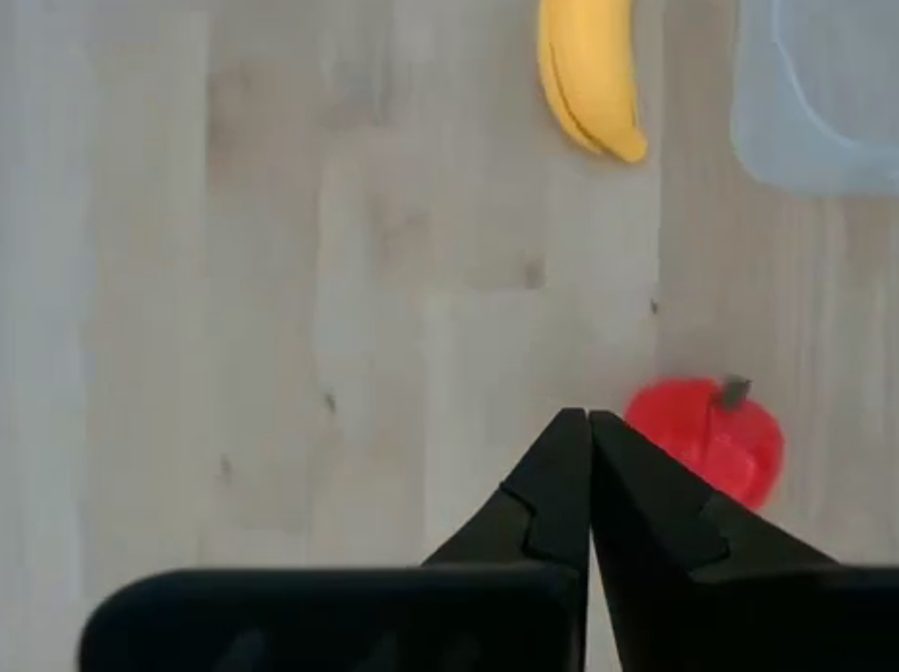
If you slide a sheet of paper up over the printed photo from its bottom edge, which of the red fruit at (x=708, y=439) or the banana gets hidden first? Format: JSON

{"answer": "the red fruit"}

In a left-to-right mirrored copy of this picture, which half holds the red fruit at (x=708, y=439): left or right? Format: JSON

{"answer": "left"}

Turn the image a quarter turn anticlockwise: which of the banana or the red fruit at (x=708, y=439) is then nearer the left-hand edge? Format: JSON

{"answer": "the banana"}

